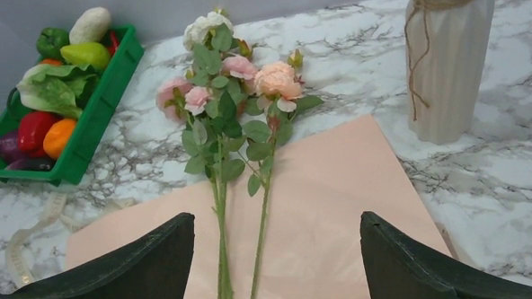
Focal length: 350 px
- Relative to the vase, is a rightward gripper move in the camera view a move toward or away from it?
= toward
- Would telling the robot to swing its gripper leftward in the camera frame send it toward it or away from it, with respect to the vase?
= away from it
